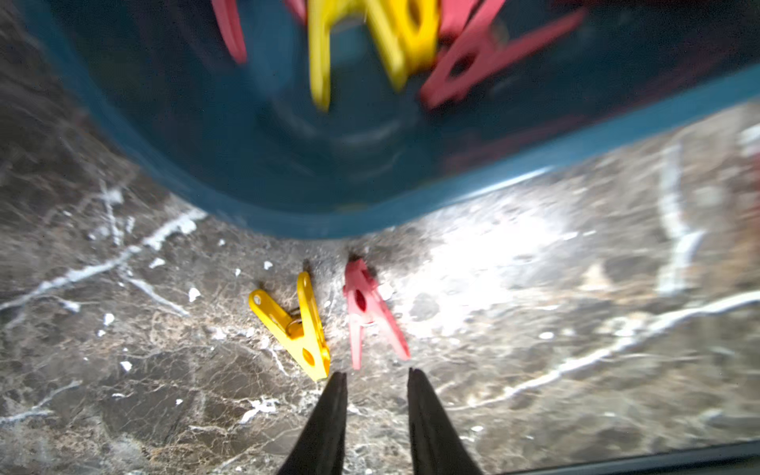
If a detector's box slid from the yellow peg at column 420, row 50 onto the yellow clothespin at column 299, row 335 by mistake, did it slide left or right?

left

If the yellow clothespin at column 299, row 335 rolls and bumps the yellow peg at column 420, row 50, does the yellow peg at column 420, row 50 get pushed right or left as the camera sees it?

right

Someone ordered these by distance from the lens, farthest first: the yellow clothespin at column 299, row 335, then the yellow peg at column 420, row 50. Is that wrong or correct?

correct

For which would a laser rangefinder at the camera measure a shorter light flight time: the yellow clothespin at column 299, row 335 or the yellow peg at column 420, row 50?

the yellow peg

